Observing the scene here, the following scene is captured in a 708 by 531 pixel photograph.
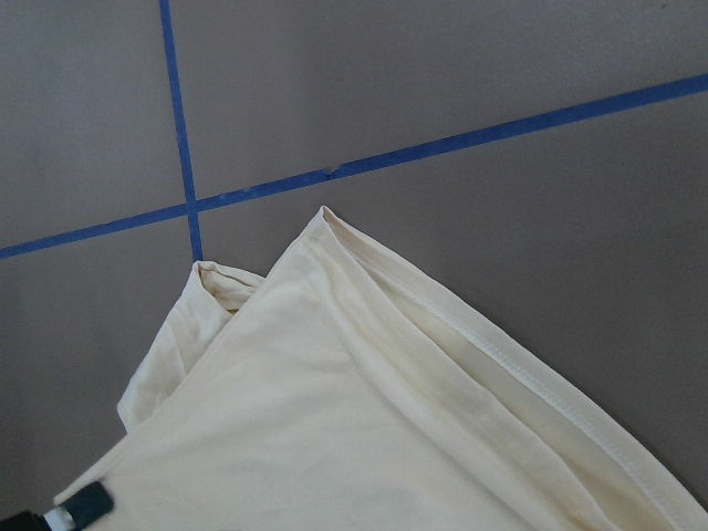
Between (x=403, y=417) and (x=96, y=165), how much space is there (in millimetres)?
353

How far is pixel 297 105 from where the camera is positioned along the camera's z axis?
1.290ft

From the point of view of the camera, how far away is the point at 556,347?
0.327 meters

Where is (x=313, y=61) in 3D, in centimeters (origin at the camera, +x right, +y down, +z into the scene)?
(-3.2, -15.4, 39.0)

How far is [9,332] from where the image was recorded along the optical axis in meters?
0.509

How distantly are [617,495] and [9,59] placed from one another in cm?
65.2

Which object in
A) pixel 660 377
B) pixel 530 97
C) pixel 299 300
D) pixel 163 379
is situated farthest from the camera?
pixel 163 379

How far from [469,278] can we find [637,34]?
0.182 meters

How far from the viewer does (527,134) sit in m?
0.335

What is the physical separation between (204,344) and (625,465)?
0.312 m

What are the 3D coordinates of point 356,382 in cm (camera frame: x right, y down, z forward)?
(0.1, 8.6, 37.2)

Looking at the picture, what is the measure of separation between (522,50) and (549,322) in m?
0.179

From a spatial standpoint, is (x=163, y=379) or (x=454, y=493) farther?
(x=163, y=379)

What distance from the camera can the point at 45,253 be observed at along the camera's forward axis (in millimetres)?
491

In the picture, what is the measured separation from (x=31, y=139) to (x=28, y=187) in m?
0.047

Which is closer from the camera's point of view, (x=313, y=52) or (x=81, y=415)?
(x=313, y=52)

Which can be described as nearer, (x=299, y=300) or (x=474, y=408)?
(x=474, y=408)

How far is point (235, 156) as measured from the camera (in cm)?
41.3

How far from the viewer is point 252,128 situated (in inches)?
16.04

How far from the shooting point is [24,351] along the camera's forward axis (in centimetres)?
50.0

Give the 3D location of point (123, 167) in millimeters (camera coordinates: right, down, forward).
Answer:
(-207, -86, 457)

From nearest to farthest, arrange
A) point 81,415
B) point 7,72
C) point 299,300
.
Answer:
1. point 299,300
2. point 81,415
3. point 7,72

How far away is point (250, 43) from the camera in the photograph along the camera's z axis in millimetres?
411
